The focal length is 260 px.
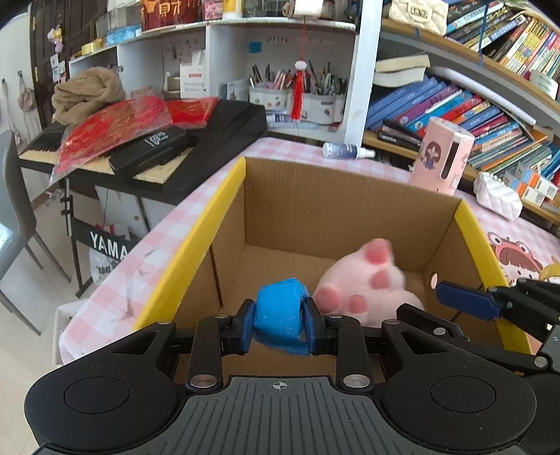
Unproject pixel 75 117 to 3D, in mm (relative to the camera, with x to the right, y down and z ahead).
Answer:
(-683, -412, 586)

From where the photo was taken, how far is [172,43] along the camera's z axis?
2.472 ft

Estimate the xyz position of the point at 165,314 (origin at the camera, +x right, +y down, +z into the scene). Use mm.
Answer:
(-65, 40, 132)

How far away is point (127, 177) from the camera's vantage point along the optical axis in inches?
16.18

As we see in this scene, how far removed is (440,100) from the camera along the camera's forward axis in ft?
1.56

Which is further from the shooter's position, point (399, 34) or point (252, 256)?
point (399, 34)

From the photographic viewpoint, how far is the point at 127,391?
0.163ft

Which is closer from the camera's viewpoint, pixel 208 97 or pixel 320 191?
pixel 320 191

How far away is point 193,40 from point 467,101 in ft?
3.08

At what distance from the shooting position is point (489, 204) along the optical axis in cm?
44.3

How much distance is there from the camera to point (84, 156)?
467 mm

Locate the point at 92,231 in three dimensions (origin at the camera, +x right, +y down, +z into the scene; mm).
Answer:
(-771, -40, 865)

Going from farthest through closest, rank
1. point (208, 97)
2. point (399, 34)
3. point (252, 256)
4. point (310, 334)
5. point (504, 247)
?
point (208, 97) > point (399, 34) > point (504, 247) > point (252, 256) > point (310, 334)

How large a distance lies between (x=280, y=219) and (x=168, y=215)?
0.598 feet

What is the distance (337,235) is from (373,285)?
0.376 ft

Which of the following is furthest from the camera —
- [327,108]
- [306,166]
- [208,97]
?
[327,108]

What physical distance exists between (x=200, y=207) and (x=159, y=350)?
0.33 meters

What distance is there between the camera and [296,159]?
52.4 centimetres

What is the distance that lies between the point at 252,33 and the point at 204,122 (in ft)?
1.57

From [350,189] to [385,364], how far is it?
0.675ft

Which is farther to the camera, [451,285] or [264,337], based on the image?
[451,285]

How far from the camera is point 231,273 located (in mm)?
267

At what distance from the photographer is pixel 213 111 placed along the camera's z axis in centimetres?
56.1
